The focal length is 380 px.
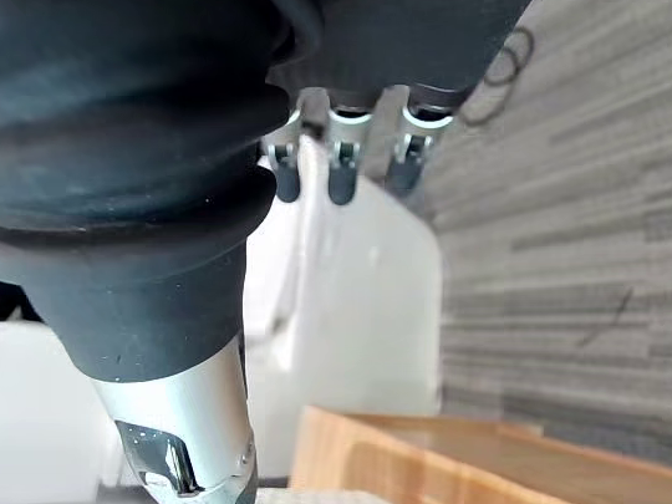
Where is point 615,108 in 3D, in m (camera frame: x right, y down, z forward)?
(0.513, -0.263, 0.690)

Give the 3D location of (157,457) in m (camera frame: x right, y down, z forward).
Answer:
(-0.040, 0.046, 0.083)

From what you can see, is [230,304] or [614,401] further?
[614,401]

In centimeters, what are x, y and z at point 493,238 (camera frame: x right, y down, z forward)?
(34.8, -3.0, 83.4)

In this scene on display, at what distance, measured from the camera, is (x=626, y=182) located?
66.2cm

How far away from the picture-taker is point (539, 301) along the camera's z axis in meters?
0.75

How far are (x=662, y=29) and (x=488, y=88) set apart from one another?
1.051 ft

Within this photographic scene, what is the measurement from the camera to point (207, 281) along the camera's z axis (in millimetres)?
65

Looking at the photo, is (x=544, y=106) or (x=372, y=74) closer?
(x=372, y=74)

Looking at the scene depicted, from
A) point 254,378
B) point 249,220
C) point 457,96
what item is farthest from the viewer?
point 254,378

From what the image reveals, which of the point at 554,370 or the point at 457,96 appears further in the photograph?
the point at 554,370

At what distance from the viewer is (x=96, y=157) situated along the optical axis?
0.04 meters

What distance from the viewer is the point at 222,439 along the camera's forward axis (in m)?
0.09

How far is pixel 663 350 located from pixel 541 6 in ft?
2.39

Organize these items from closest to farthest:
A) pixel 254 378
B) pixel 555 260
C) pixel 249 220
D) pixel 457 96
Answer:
1. pixel 249 220
2. pixel 457 96
3. pixel 254 378
4. pixel 555 260

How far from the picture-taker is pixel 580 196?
0.71 metres

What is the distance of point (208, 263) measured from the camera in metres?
0.06

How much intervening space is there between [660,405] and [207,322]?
0.78 meters

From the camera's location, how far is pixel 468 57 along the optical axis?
69 millimetres

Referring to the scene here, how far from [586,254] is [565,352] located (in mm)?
186

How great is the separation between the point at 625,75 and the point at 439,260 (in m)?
0.49

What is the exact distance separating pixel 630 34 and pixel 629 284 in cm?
46.0

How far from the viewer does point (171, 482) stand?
8.7 cm
